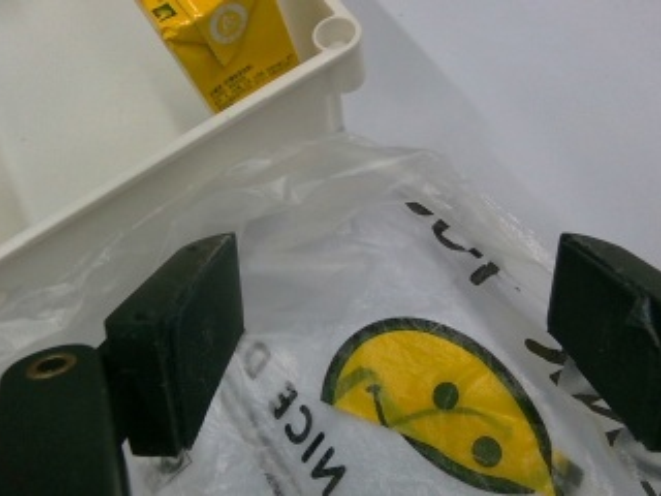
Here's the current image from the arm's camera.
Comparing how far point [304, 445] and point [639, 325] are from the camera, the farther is point [304, 445].
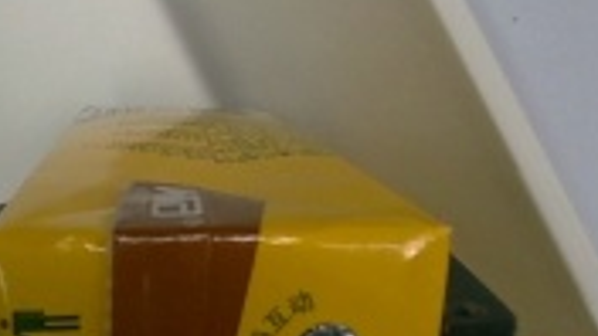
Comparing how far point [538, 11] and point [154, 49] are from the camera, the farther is point [538, 11].
